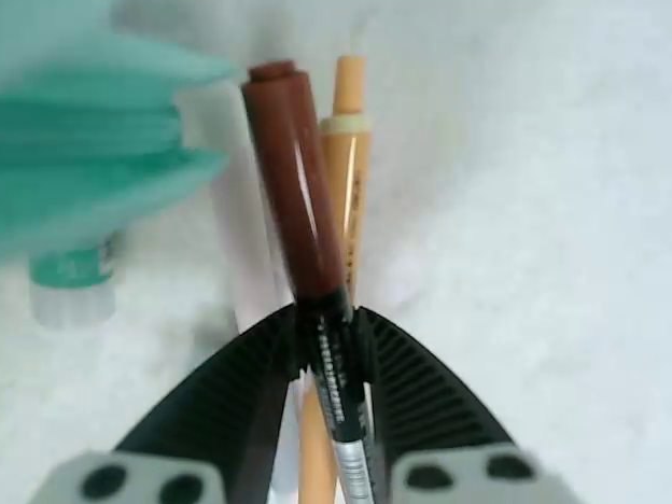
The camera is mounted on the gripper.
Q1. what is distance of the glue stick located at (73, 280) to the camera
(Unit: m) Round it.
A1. approximately 0.14 metres

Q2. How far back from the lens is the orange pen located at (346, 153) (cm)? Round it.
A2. approximately 12 centimetres

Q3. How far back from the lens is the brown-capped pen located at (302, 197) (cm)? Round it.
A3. approximately 11 centimetres

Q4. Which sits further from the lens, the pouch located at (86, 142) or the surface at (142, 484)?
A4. the pouch located at (86, 142)

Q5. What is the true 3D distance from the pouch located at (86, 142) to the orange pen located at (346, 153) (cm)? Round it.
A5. approximately 7 centimetres

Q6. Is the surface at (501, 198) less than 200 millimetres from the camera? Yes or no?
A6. yes

